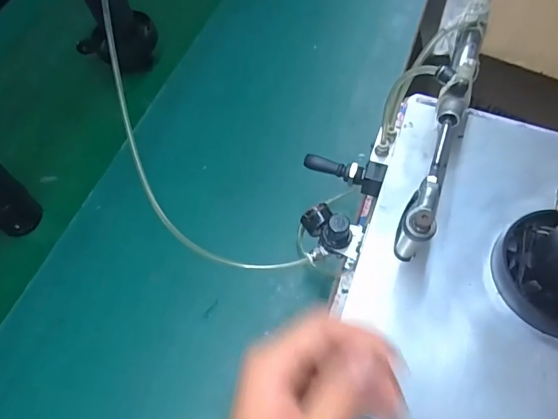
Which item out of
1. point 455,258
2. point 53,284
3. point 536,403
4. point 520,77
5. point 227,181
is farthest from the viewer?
point 520,77

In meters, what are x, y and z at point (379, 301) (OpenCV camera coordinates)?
(0.082, 0.075, 0.346)

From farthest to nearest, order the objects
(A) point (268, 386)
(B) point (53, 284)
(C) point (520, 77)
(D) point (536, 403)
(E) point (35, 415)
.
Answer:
(C) point (520, 77), (B) point (53, 284), (E) point (35, 415), (D) point (536, 403), (A) point (268, 386)

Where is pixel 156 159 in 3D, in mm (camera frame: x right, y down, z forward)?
(-165, -68, 576)

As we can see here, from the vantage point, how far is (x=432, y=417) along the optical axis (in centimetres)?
30.0

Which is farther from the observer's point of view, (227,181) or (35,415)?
(227,181)

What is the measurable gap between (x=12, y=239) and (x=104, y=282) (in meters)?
0.17

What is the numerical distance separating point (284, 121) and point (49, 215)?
37.1 cm

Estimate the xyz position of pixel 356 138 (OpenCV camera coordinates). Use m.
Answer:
(0.113, -0.104, 0.622)

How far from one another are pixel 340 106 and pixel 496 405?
475mm

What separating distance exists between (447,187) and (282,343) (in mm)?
237

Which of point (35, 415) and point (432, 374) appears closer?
point (432, 374)

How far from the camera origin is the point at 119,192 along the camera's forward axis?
56.0cm

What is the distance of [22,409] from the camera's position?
453 mm

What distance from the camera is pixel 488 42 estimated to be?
2.224ft

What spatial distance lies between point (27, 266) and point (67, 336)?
0.525ft

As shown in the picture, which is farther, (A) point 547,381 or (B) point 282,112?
(B) point 282,112

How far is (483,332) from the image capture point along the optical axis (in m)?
0.32

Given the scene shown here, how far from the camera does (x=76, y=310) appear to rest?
494mm

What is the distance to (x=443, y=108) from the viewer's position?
1.183 ft

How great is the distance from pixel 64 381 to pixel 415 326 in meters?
0.38

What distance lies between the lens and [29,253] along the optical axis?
0.59 metres

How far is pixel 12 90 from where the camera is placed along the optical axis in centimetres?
77.0
